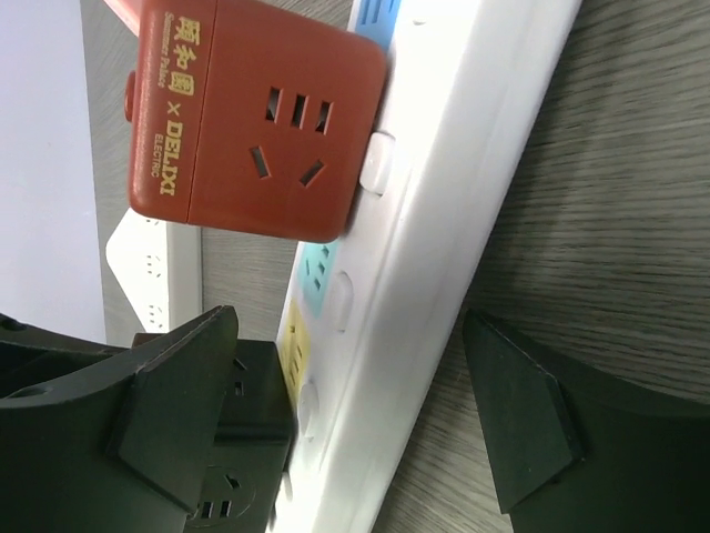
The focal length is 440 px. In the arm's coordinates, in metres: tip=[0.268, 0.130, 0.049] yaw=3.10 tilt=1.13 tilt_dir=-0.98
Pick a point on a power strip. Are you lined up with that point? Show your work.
Power strip: at (444, 222)
Where the gripper would land if lowered straight down: (348, 318)
Error right in the picture ≈ 0.048 m
Error up in the picture ≈ 0.032 m
Picture right, in the arm's axes = (cos(yaw), sin(yaw)) = (cos(3.10), sin(3.10)) = (-0.999, 0.042)
Picture up, in the arm's axes = (-sin(yaw), cos(yaw)) = (-0.042, -0.999)
Move = error right × picture right + error up × picture up = 0.048 × (-0.999, 0.042) + 0.032 × (-0.042, -0.999) = (-0.049, -0.030) m
Goal = tip + move = (0.268, 0.130) + (-0.049, -0.030) = (0.219, 0.100) m
Distance to move = √((-0.049)² + (-0.030)²) = 0.057 m
Lined up (within 0.02 m)? 0.057 ≥ 0.02, so no
